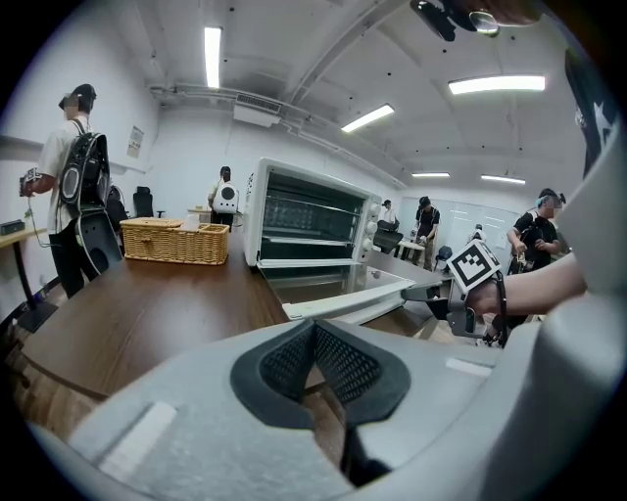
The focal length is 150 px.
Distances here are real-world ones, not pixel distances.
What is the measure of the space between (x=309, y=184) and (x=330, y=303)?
31.4 cm

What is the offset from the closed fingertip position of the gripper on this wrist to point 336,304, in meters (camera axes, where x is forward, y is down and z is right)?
(0.096, 0.027, 0.027)

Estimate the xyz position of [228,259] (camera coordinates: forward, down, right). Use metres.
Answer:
(0.405, 0.031, -0.247)

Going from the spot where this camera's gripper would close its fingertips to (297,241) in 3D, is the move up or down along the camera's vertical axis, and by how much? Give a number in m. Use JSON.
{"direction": "up", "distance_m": 0.075}

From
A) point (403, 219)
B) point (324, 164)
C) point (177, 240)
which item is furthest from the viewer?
point (403, 219)

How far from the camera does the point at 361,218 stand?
0.482 meters

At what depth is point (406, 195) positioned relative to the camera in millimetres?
5527

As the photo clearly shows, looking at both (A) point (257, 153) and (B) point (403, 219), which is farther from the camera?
(B) point (403, 219)

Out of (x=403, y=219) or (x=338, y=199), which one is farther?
(x=403, y=219)

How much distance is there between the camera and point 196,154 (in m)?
2.498

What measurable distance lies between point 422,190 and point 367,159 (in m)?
2.682

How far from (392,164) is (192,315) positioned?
668.5cm

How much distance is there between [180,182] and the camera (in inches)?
99.42

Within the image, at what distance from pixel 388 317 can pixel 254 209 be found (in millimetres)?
362

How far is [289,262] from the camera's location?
1.258 ft

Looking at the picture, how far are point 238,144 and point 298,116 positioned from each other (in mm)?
1554

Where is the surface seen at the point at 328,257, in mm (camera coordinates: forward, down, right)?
(515, 30, 57)

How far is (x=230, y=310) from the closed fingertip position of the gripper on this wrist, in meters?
0.178

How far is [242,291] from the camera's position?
10.74 inches

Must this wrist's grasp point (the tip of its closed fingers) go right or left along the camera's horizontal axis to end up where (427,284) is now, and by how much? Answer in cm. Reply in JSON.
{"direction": "right", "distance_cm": 22.0}

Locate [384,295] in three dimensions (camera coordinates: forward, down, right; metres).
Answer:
(0.259, 0.087, 0.137)

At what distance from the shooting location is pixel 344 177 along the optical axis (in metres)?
4.441

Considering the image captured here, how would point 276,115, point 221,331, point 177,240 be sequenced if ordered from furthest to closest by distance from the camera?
point 276,115
point 177,240
point 221,331

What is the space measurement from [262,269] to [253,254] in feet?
0.144

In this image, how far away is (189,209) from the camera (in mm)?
2036

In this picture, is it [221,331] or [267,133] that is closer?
[221,331]

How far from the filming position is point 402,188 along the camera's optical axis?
568.7 cm
